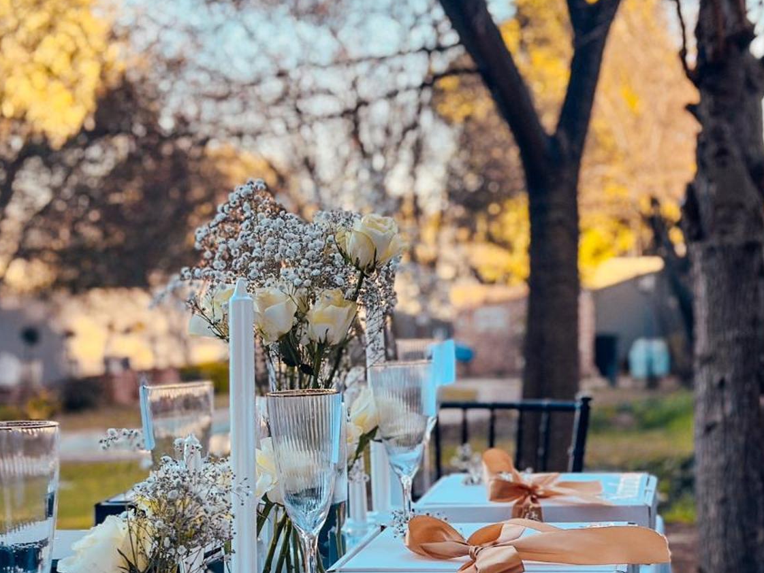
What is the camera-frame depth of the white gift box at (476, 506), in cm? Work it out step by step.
Edges: (422, 496), (657, 499)
Actual size across the view ≈ 36.8 cm
Size in the image = √((657 - 422)² + (499 - 496)²) = 235 px
Focal length ≈ 1460 px
Distance from the camera = focal length · actual size / size in the image = 1460 · 36.8 / 235 = 228.6 cm
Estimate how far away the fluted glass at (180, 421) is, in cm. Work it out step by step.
Edges: (155, 384), (155, 464)
Actual size across the view ≈ 11.0 cm
Size in the image = 464 - 384 = 80 px
Distance from the camera = focal length · actual size / size in the image = 1460 · 11.0 / 80 = 200.8 cm
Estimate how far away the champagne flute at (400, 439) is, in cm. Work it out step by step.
Edges: (380, 362), (407, 518)
Actual size across the view ≈ 23.3 cm
Size in the image = √((407 - 380)² + (518 - 362)²) = 158 px
Distance from the camera = focal length · actual size / size in the image = 1460 · 23.3 / 158 = 215.3 cm
